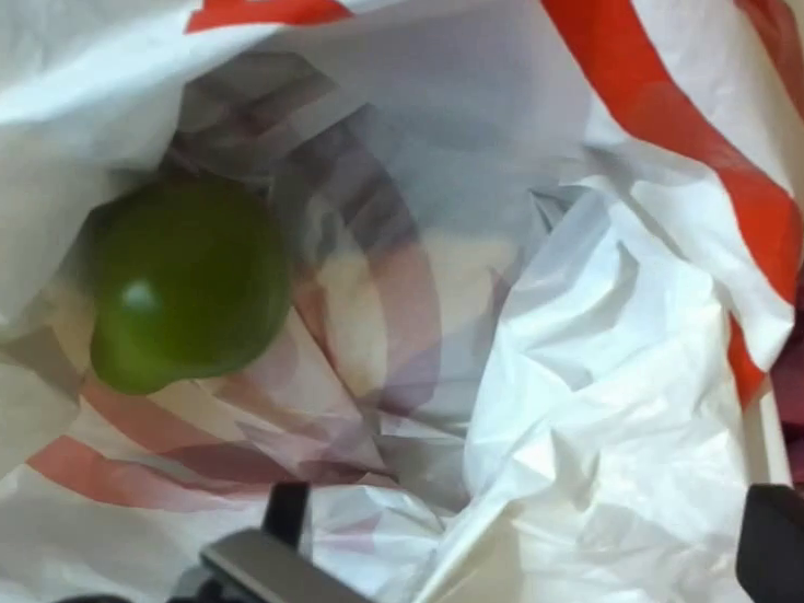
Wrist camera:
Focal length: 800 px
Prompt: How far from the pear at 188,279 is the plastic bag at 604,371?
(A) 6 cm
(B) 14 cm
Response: (B)

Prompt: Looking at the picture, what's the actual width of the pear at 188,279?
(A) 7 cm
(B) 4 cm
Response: (A)

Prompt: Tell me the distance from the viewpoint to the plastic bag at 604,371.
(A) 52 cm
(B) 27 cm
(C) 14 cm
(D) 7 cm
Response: (B)

